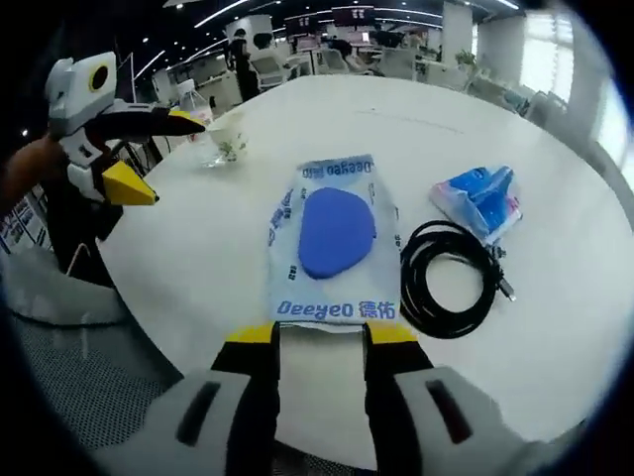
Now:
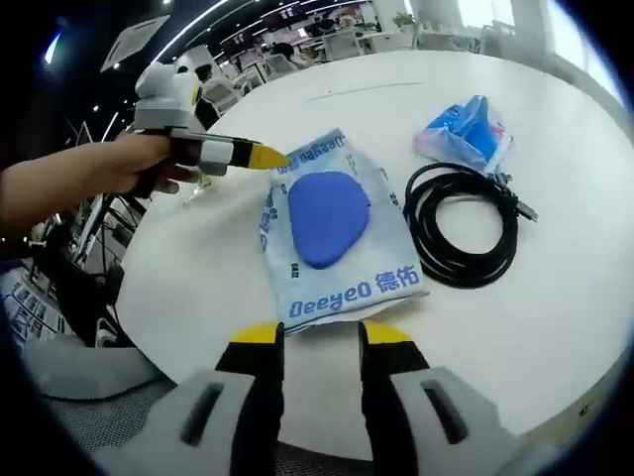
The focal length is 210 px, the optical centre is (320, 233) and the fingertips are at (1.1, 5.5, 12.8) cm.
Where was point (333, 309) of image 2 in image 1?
[317, 317]
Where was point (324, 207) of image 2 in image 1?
[335, 226]
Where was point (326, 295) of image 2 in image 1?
[314, 303]
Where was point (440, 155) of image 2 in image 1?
[451, 212]
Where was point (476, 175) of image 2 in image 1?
[476, 242]
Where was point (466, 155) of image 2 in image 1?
[473, 221]
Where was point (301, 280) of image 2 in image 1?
[296, 283]
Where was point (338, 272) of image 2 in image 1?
[329, 287]
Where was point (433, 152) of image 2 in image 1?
[446, 207]
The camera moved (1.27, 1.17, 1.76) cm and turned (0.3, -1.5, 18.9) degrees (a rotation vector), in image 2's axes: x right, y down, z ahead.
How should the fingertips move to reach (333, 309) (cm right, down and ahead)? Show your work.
In image 1: (317, 317)
Lens distortion: small
Without the rotation = (317, 317) rotated by (-0.3, 1.5, -18.9) degrees = (350, 314)
Parallax in x = 350 − 333 = 17 px
Pixels from centre = 350 − 320 = 30 px
Depth = (focal length × move right − pixels from centre × move ahead) ÷ parallax = (210 × 1.27 − 30 × 1.76) ÷ 17 = (266.7 − 52.8) ÷ 17 = 213.9 ÷ 17 = 12.6 cm
Right of the camera ≈ 0.8 cm
Down from the camera ≈ 4.8 cm
Offset = (right, down, depth) − fingertips = (0.8, 4.8, 12.6) − (1.1, 5.5, 12.8) = (-0.3, -0.7, -0.2) cm
Would the fingertips close on that exact spot? yes
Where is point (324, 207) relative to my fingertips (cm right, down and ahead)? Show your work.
In image 1: (335, 226)
Lens distortion: small
Without the rotation = (335, 226) rotated by (-0.3, 1.5, -18.9) degrees = (338, 222)
Parallax in y = 222 − 207 = 15 px
Pixels from centre = 222 − 233 = -11 px
Depth = (focal length × move down − pixels from centre × move ahead) ÷ parallax = (210 × 1.17 − (-11) × 1.76) ÷ 15 = (245.7 − (-19.36)) ÷ 15 = 265.06 ÷ 15 = 17.7 cm
Right of the camera = (x − centre x) × depth ÷ focal length = (324 − 320) × 17.7 ÷ 210 = 0.3 cm
Down from the camera = (y − centre y) × depth ÷ focal length = (207 − 233) × 17.7 ÷ 210 = -2.2 cm
Offset = (right, down, depth) − fingertips = (0.3, -2.2, 17.7) − (1.1, 5.5, 12.8) = (-0.8, -7.7, 4.9) cm
Would the fingertips close on that exact spot? no
